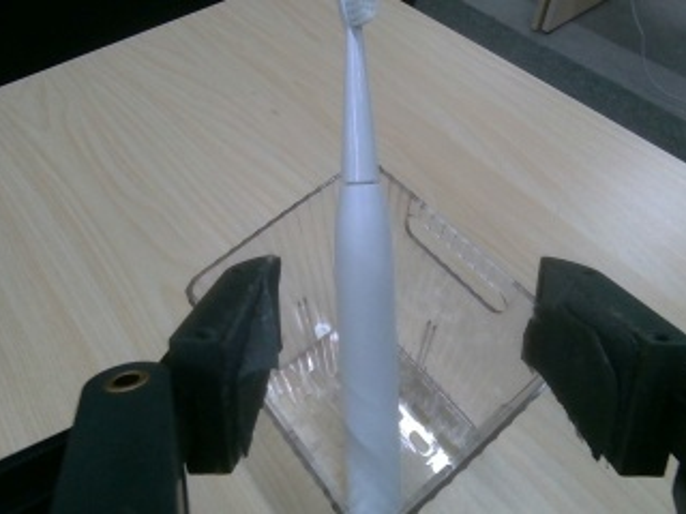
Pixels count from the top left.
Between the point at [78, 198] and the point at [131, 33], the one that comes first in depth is the point at [78, 198].
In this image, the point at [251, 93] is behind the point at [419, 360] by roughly 152 millimetres.
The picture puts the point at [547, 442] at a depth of 236 millimetres.
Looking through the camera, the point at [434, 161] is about 353 millimetres away.
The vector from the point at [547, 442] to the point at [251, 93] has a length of 348 millimetres.
